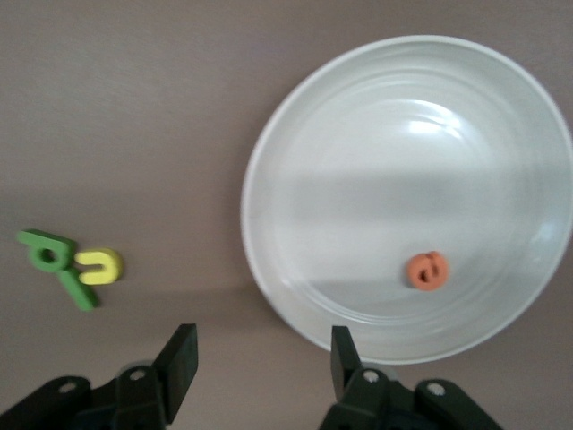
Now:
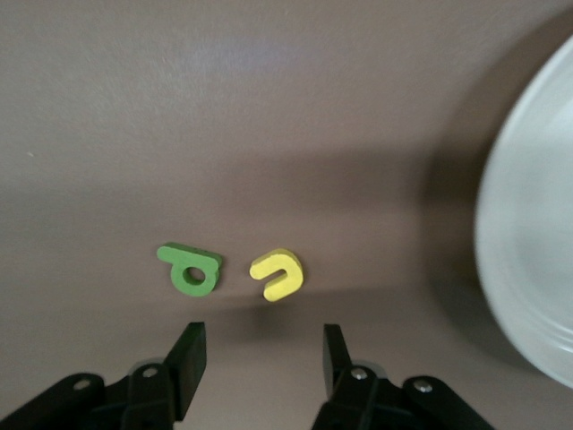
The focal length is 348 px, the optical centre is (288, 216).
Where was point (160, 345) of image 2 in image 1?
[25, 313]
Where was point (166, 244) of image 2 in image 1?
[26, 229]
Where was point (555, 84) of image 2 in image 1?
[299, 125]
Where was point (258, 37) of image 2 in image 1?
[95, 76]
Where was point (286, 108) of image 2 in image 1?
[118, 130]
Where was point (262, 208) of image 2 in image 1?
[104, 205]
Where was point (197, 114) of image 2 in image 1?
[51, 130]
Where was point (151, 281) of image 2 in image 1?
[17, 260]
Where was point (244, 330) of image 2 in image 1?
[93, 302]
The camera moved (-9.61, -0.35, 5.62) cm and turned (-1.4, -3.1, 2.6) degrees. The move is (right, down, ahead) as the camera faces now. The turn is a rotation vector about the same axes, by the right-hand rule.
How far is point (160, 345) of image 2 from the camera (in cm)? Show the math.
Match in image 1: (25, 313)
Lens distortion: small
Without the rotation = (25, 313) rotated by (1.4, 3.1, -2.6) degrees = (59, 311)
Disparity in x = 59 - 160 = -101 px
Pixels from centre = 59 - 288 = -229 px
Depth = (focal length * move right - pixels from centre * move ahead) / disparity = (348 * (-9.61) - (-229) * 5.62) / (-101) = (-3344.28 - (-1286.98)) / (-101) = -2057.3 / (-101) = 20.4 cm
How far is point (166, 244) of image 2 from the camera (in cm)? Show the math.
Match in image 1: (26, 229)
Lens distortion: small
Without the rotation = (26, 229) rotated by (1.4, 3.1, -2.6) degrees = (55, 231)
Disparity in x = 55 - 166 = -111 px
Pixels from centre = 55 - 288 = -233 px
Depth = (focal length * move right - pixels from centre * move ahead) / disparity = (348 * (-9.61) - (-233) * 5.62) / (-111) = (-3344.28 - (-1309.46)) / (-111) = -2034.82 / (-111) = 18.3 cm
